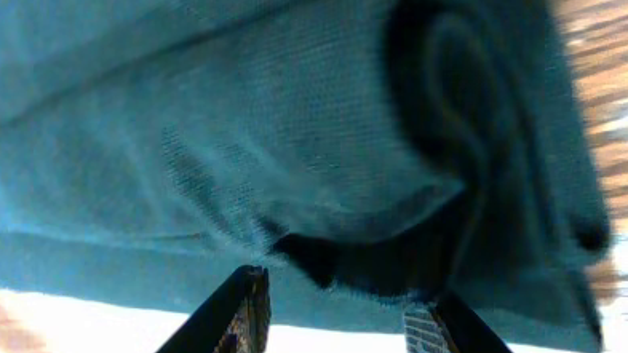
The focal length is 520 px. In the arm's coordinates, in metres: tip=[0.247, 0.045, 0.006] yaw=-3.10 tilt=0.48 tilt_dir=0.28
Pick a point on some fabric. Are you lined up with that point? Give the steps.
Fabric: pixel (197, 56)
Spot straight below the gripper: (341, 279)
Gap right in the image: about -0.036 m
Gap up in the image: about 0.035 m
Image right, in the arm's axes = (cos(yaw), sin(yaw)) = (cos(-3.10), sin(-3.10)) = (-0.999, -0.042)
Image up, in the arm's axes = (-sin(yaw), cos(yaw)) = (0.042, -0.999)
Move = gap right * image right + gap up * image up = -0.036 * (-0.999, -0.042) + 0.035 * (0.042, -0.999) = (0.037, -0.033) m
New position = tip + move = (0.247, 0.045) + (0.037, -0.033) = (0.284, 0.012) m
Length of the move = sqrt(0.037^2 + (-0.033)^2) = 0.050 m
Lined up (within 0.02 m)? 0.050 >= 0.02, so no
